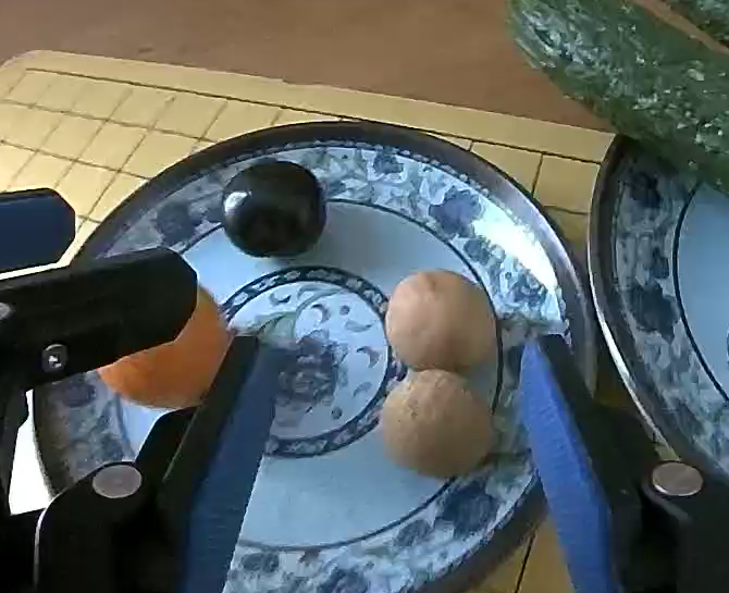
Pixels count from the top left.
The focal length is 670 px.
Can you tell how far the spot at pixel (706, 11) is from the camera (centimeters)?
17.7 cm from the camera.
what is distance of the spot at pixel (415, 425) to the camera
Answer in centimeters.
It's 14.3 cm away.
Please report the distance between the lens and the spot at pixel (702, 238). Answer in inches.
Roughly 6.9 in from the viewpoint.
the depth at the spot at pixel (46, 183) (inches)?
9.1 in from the camera.
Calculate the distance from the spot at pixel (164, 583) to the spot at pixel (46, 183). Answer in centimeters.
Just about 20.2 cm.
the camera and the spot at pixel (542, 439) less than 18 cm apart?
Yes
